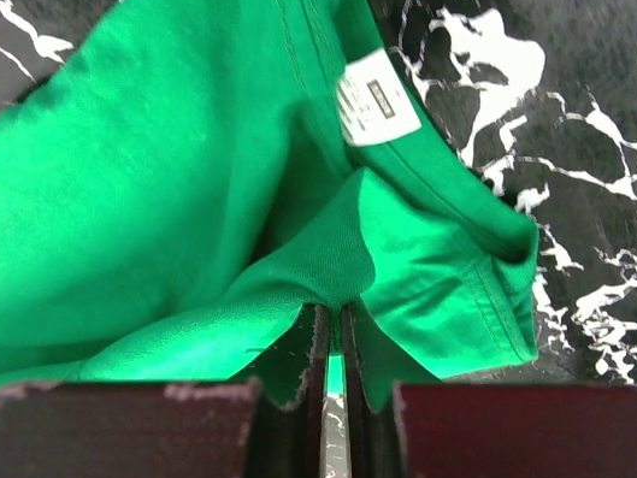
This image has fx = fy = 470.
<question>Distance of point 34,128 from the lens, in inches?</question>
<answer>Looks like 6.8 inches.</answer>
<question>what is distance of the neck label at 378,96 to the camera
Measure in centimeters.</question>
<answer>The camera is 14.6 centimeters from the neck label at 378,96.</answer>
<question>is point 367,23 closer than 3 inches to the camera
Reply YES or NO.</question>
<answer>NO</answer>
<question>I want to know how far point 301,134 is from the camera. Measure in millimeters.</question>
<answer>161 millimeters from the camera.</answer>
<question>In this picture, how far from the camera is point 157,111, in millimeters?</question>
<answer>The camera is 169 millimeters from point 157,111.</answer>
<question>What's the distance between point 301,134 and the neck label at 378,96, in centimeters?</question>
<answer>My estimate is 3.0 centimeters.</answer>
